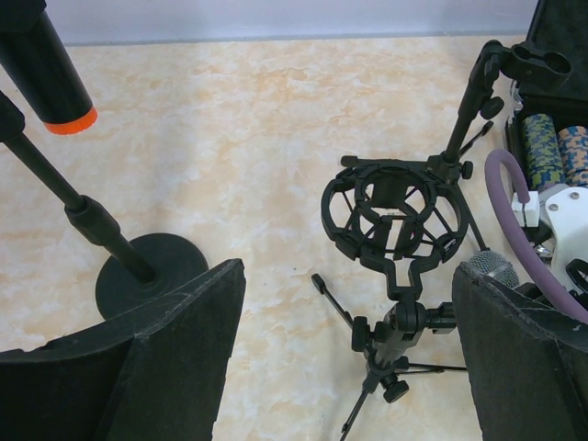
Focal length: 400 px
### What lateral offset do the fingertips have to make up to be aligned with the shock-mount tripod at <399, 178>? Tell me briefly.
Looks like 1.4 inches to the right.

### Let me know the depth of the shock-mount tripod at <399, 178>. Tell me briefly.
Estimated at 10.6 inches.

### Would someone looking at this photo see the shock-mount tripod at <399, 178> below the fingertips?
No.

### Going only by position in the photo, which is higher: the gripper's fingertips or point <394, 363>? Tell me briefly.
The gripper's fingertips are higher in the photo.

